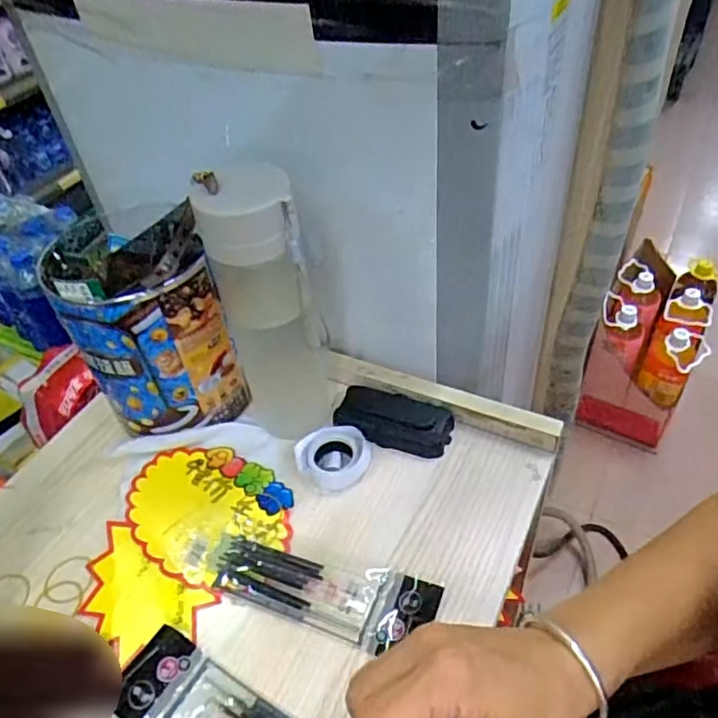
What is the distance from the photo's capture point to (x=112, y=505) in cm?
53.6

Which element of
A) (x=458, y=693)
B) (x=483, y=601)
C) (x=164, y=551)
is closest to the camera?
(x=458, y=693)

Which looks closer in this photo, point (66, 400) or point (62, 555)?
point (62, 555)

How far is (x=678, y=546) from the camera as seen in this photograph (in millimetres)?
361

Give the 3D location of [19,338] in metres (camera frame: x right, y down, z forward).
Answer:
(-0.623, -0.038, 1.107)

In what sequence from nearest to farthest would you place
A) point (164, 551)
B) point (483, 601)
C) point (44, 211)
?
point (483, 601)
point (164, 551)
point (44, 211)

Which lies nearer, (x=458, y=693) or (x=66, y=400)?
(x=458, y=693)

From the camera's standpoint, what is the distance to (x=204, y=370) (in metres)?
0.53

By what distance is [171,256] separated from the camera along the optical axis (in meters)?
0.43

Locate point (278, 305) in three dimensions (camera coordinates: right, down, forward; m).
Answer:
(-0.061, -0.041, 0.462)

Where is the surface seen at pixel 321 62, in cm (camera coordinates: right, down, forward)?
(-2.6, -20.5, 41.7)

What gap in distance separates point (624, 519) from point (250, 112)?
3.555ft

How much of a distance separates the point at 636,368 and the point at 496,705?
1076 mm

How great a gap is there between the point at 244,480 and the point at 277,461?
0.112ft

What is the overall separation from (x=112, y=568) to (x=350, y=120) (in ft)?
1.34

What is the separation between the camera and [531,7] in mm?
394

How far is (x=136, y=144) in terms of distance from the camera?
58.9cm

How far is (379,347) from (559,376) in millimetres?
302

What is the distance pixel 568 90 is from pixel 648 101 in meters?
0.09

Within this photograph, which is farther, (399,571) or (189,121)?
(189,121)

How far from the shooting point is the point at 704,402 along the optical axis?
123.2 cm

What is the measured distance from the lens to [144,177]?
0.62 metres

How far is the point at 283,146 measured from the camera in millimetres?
527
